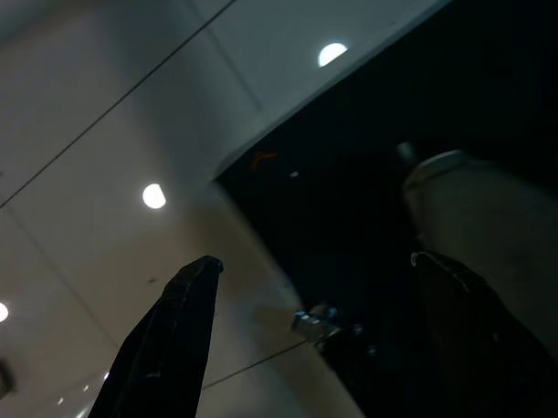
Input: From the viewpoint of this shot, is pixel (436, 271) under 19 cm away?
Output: Yes.
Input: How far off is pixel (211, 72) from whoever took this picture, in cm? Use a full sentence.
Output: Pixel (211, 72) is at a depth of 63.8 cm.
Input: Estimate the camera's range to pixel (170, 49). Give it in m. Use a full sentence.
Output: The range from the camera to pixel (170, 49) is 0.643 m.
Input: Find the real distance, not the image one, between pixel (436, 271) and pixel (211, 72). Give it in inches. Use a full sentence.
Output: Measured point to point, pixel (436, 271) and pixel (211, 72) are 24.2 in apart.
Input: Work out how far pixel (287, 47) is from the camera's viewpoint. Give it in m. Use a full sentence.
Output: The range from the camera to pixel (287, 47) is 0.601 m.
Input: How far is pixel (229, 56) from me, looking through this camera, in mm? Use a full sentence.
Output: The distance between the lens and pixel (229, 56) is 626 mm.
